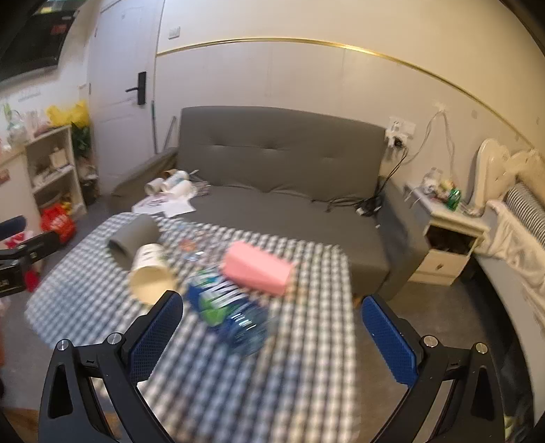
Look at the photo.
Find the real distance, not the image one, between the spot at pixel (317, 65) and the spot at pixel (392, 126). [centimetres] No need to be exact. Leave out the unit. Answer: 53
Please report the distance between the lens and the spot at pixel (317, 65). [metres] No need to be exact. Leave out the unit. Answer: 0.93
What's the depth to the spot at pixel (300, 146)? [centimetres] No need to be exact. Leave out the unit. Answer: 106
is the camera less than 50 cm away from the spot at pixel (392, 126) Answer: No
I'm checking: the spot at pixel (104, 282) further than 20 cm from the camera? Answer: Yes
